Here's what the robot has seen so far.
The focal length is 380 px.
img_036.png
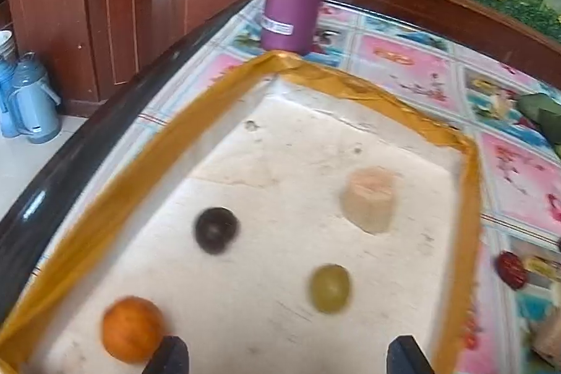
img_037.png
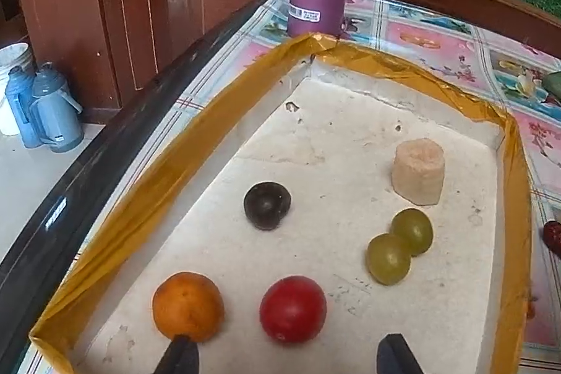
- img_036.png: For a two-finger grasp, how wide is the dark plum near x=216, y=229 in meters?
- roughly 0.025 m
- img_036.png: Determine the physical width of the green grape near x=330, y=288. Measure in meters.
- I'd estimate 0.024 m.
